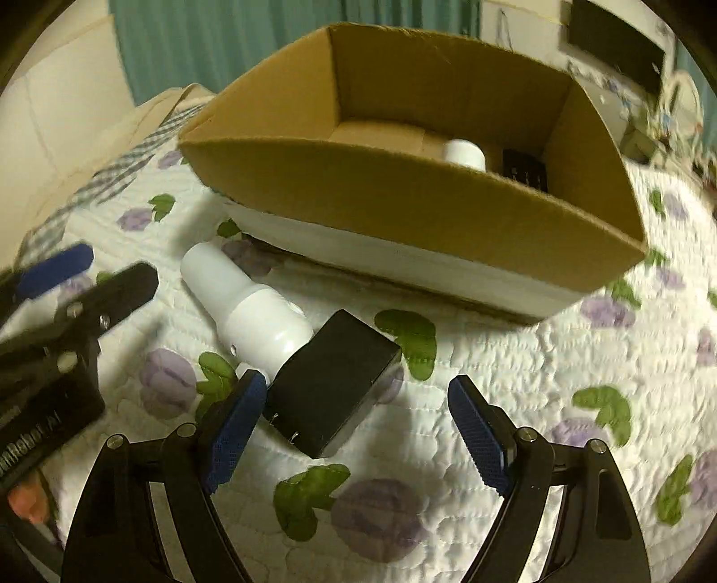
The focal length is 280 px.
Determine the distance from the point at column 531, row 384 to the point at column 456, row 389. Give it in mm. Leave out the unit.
70
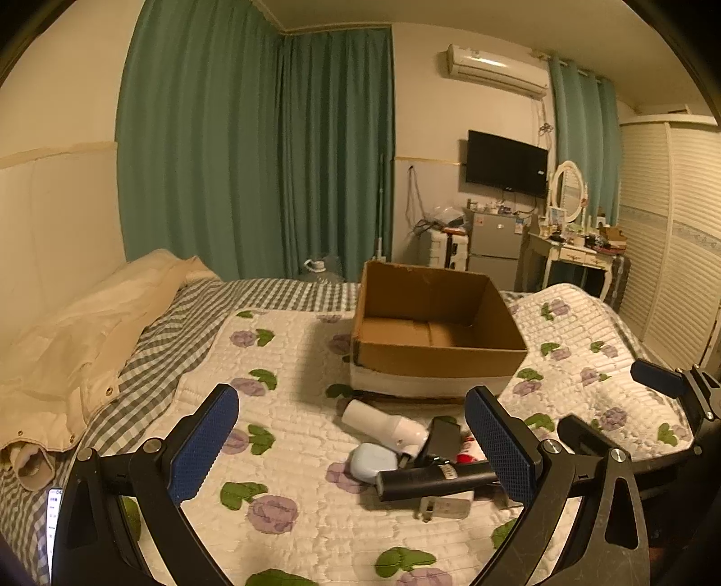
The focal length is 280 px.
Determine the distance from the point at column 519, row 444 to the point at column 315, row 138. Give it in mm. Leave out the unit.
2377
